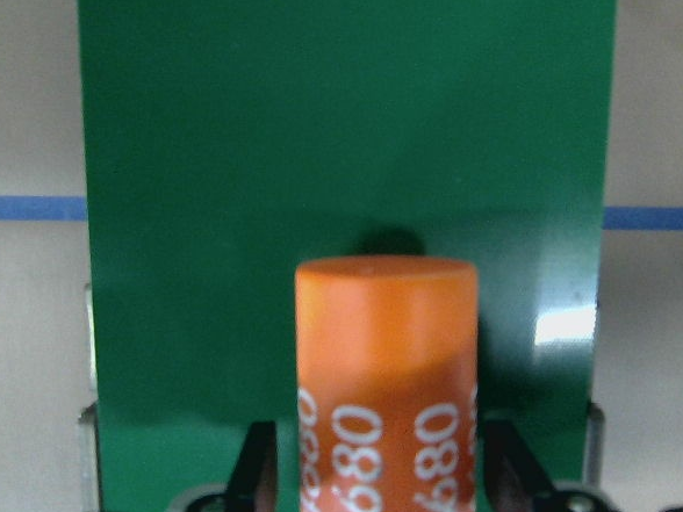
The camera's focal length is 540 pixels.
What's the range from the camera to the surface at (26,279)?
1. 5.1 centimetres
2. 10.8 centimetres
3. 22.7 centimetres
4. 2.4 centimetres
3.
What's the z-distance of the surface at (182,206) from the camera?
1. 4.1 centimetres
2. 2.1 centimetres
3. 7.9 centimetres
4. 15.3 centimetres
4.
I want the one farther from the camera, the surface at (252,130) or the surface at (21,495).
1. the surface at (252,130)
2. the surface at (21,495)
2.
How far away from the viewer does the surface at (490,145) sit?
1. 15.3 centimetres
2. 9.0 centimetres
1.
Distance to the surface at (37,471) exceeds distance to the surface at (128,468) by how much?
1. 7.6 centimetres
2. 3.6 centimetres
1.
